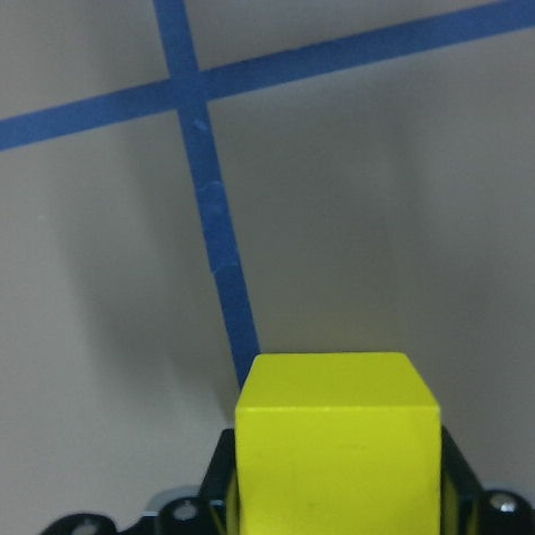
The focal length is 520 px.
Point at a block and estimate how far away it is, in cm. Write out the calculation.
Position in the image: (339, 428)
Endpoints: (236, 443), (439, 443)
Size in pixels = 439 - 236 = 203 px
Actual size ≈ 5.1 cm
Distance from the camera = focal length × actual size / size in pixels = 520 × 5.1 / 203 = 13.1 cm
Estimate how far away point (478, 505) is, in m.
0.11
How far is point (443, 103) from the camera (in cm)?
16.3
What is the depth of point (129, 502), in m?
0.18
